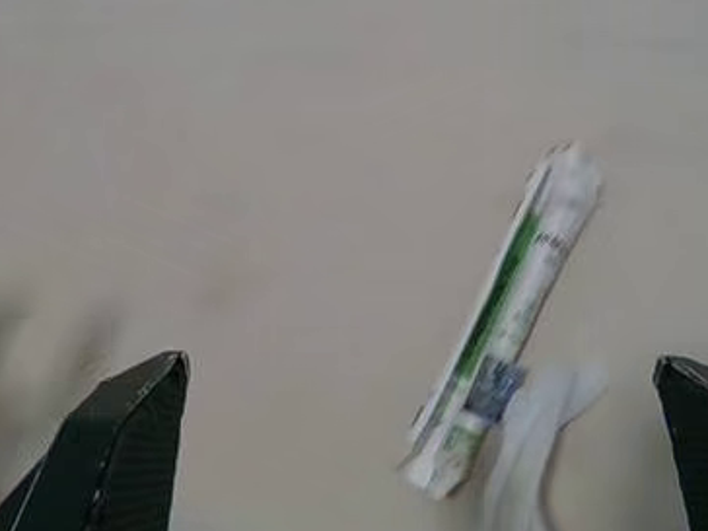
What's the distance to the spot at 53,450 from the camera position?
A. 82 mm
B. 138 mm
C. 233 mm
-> A
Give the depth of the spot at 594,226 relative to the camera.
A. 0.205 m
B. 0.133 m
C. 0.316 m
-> C
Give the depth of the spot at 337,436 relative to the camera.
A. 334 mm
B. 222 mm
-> A
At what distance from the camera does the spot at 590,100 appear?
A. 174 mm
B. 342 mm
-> B
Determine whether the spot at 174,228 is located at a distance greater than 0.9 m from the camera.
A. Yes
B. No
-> B
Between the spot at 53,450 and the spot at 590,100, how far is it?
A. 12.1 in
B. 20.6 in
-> A
